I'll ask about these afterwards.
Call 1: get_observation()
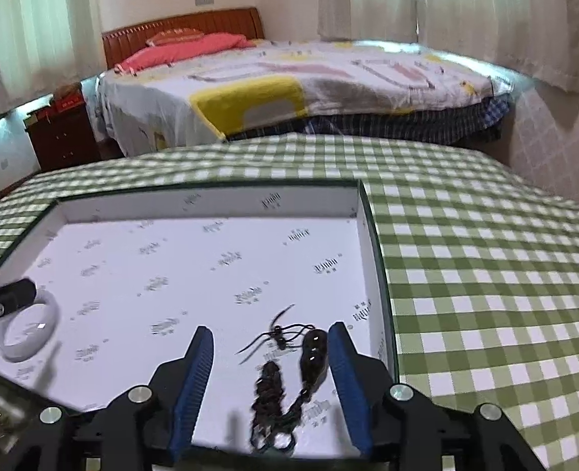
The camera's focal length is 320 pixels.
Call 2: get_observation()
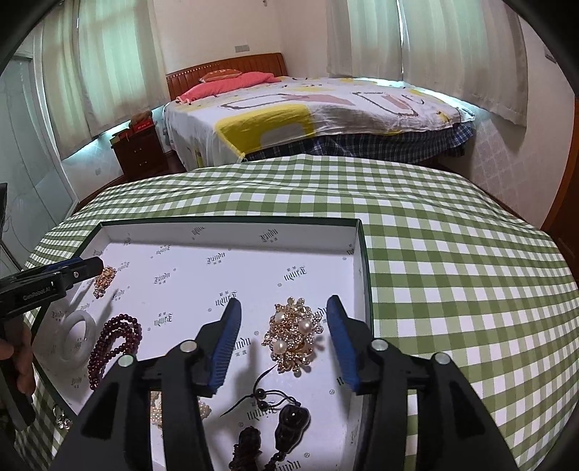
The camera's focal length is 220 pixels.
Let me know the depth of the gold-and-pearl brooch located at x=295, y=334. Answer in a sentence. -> The distance between the lens and the gold-and-pearl brooch located at x=295, y=334 is 5.1 inches.
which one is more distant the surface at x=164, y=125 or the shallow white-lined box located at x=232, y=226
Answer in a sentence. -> In terms of distance to the camera, between the surface at x=164, y=125 and the shallow white-lined box located at x=232, y=226 the larger belongs to the surface at x=164, y=125.
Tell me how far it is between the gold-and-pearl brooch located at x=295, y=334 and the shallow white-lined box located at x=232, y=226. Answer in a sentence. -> Measured in 3D, the distance from the gold-and-pearl brooch located at x=295, y=334 to the shallow white-lined box located at x=232, y=226 is 4.3 inches.
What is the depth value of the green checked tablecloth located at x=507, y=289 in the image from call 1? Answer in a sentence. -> Seen from the camera, the green checked tablecloth located at x=507, y=289 in the image from call 1 lies at a depth of 7.6 inches.
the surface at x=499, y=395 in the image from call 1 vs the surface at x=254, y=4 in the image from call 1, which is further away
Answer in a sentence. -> As for the surface at x=499, y=395 in the image from call 1 and the surface at x=254, y=4 in the image from call 1, the farther away is the surface at x=254, y=4 in the image from call 1.
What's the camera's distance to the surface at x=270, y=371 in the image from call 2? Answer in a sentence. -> Measured from the camera, the surface at x=270, y=371 in the image from call 2 is 4.9 inches away.
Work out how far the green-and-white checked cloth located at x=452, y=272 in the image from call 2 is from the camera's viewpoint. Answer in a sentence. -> The green-and-white checked cloth located at x=452, y=272 in the image from call 2 has a depth from the camera of 6.2 inches.
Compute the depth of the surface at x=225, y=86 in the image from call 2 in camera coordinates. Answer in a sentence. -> The surface at x=225, y=86 in the image from call 2 is at a depth of 58.6 inches.
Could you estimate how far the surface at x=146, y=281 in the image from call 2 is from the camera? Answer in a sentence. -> The surface at x=146, y=281 in the image from call 2 appears at a camera distance of 7.5 inches.
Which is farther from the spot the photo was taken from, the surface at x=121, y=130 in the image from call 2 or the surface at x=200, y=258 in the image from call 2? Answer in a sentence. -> Measured from the camera, the farther of the surface at x=121, y=130 in the image from call 2 and the surface at x=200, y=258 in the image from call 2 is the surface at x=121, y=130 in the image from call 2.
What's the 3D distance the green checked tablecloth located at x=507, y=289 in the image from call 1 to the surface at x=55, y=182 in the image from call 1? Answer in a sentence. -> The real-world distance between the green checked tablecloth located at x=507, y=289 in the image from call 1 and the surface at x=55, y=182 in the image from call 1 is approximately 23.6 inches.
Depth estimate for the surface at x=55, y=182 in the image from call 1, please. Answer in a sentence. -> The camera sees the surface at x=55, y=182 in the image from call 1 at a depth of 15.9 inches.
